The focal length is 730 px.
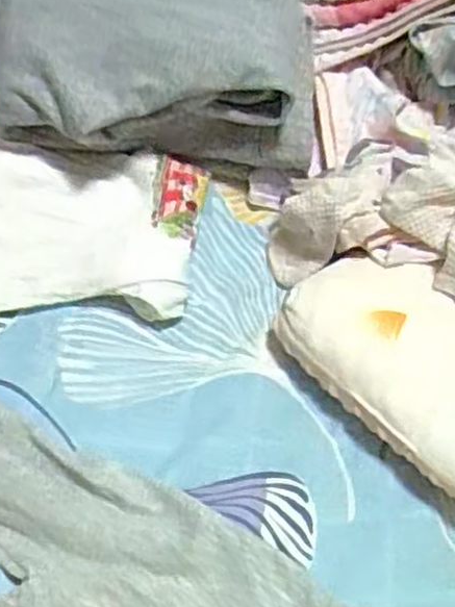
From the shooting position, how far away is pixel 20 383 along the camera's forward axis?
60.4 centimetres

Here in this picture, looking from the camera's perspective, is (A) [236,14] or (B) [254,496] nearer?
(B) [254,496]

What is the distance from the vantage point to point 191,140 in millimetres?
663

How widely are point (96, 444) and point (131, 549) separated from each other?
0.103 metres

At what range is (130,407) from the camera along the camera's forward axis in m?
0.596

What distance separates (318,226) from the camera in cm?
63.3

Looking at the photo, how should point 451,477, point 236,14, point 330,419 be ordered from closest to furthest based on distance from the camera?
point 451,477
point 330,419
point 236,14

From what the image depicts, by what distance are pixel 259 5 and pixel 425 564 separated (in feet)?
1.574

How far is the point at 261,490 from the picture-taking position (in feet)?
1.811

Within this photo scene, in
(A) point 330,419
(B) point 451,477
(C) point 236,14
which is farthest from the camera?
(C) point 236,14

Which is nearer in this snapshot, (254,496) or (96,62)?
(254,496)

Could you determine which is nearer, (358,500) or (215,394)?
(358,500)

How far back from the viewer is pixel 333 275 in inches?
24.25

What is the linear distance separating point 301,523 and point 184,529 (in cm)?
9.0

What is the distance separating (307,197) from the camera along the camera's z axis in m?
0.636

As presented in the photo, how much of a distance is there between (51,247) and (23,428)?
160 millimetres

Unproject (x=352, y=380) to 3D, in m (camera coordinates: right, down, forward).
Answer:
(0.097, 0.060, 0.553)

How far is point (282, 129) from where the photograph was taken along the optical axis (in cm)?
65.9

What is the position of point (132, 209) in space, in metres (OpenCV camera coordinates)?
(-0.077, -0.075, 0.648)

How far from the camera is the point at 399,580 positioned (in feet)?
1.665

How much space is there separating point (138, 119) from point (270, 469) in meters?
0.301

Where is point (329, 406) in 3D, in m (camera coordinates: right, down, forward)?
(0.085, 0.086, 0.590)

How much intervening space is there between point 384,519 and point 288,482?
0.080 meters
